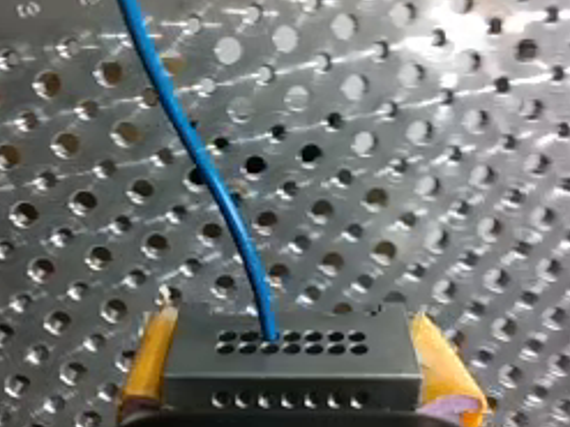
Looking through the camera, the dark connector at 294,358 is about 10.9 centimeters away.
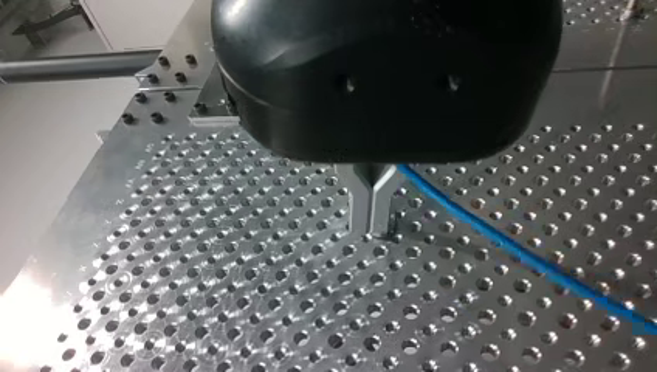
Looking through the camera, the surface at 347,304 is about 27.5 centimeters away.
